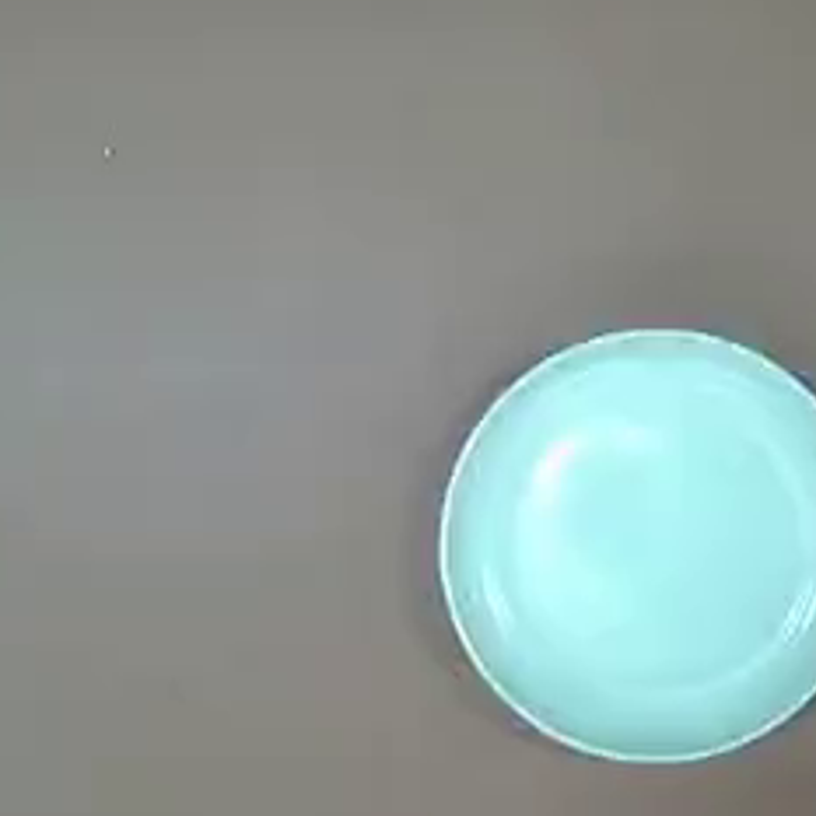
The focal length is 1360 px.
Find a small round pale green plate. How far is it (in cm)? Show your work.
Position in the image: (660, 516)
Opposite edges: (656, 330), (656, 761)
Apparent size = 761 − 330 = 431 px
Actual size ≈ 20.0 cm
Depth = focal length × actual size ÷ apparent size = 1360 × 20.0 ÷ 431 = 63.1 cm
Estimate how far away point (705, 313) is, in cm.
63.7
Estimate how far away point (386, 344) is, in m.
0.638
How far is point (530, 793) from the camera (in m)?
0.658
